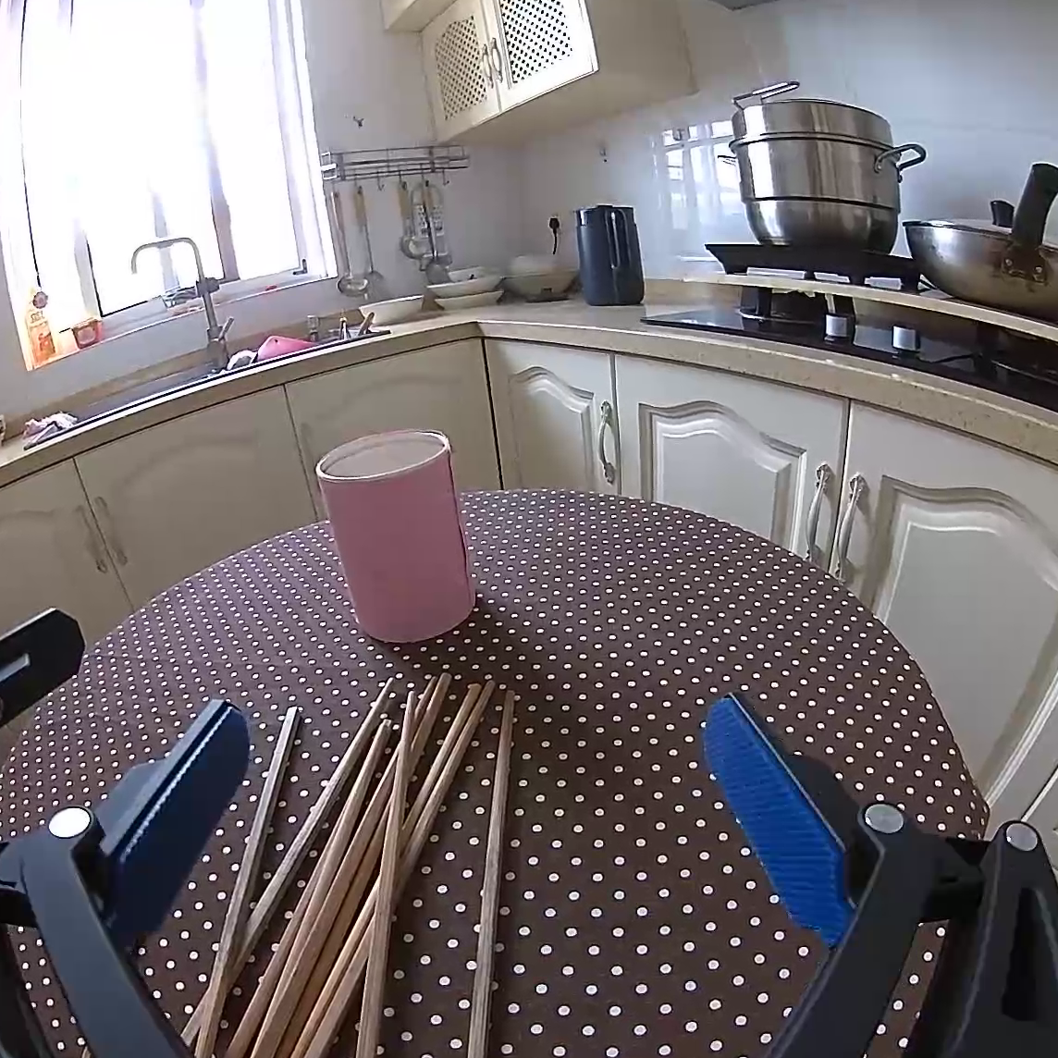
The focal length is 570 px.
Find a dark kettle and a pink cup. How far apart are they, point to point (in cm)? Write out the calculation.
Dark kettle: pixel (609, 252), depth ≈ 111.9 cm
Pink cup: pixel (388, 489), depth ≈ 30.7 cm
Gap across the image ≈ 69.1 cm
Depth gap = 111.9 - 30.7 = 81.2 cm
Straight-line distance = √(gap across the image² + depth gap²) = √(69.1² + 81.2²) = 106.6 cm
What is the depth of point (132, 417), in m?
0.89
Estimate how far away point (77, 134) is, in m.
1.03
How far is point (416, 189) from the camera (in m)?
1.52
